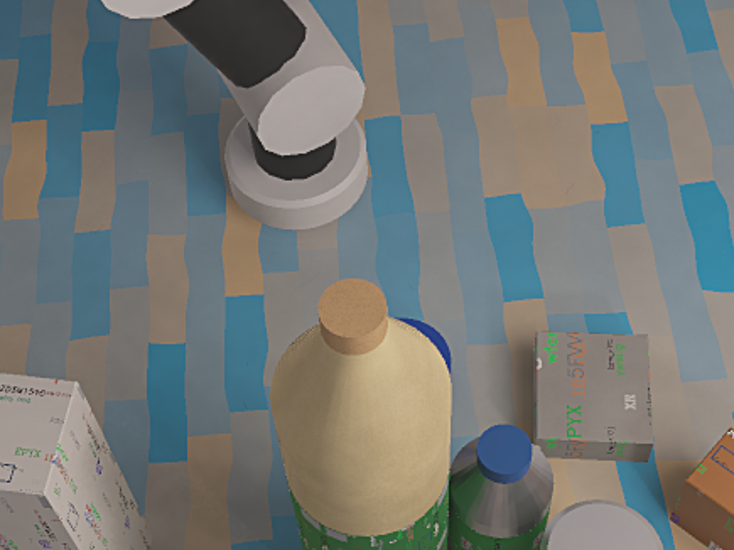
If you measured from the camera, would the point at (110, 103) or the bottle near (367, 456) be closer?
bottle near (367, 456)
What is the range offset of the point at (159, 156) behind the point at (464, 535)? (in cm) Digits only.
24.3
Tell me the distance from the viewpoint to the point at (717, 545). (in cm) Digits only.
82.4
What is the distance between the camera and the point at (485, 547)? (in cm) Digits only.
77.6
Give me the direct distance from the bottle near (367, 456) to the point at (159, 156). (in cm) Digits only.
47.1
